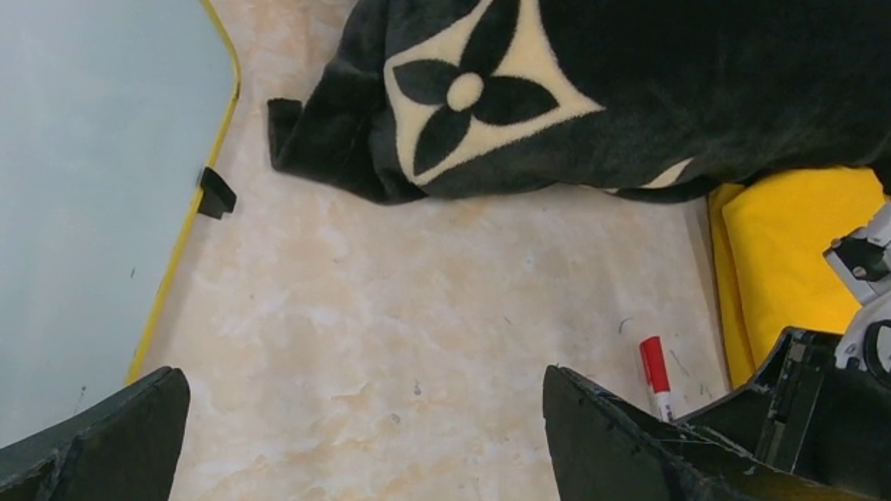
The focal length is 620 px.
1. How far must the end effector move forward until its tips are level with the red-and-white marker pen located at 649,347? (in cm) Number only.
19
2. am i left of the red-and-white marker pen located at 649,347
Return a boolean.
true
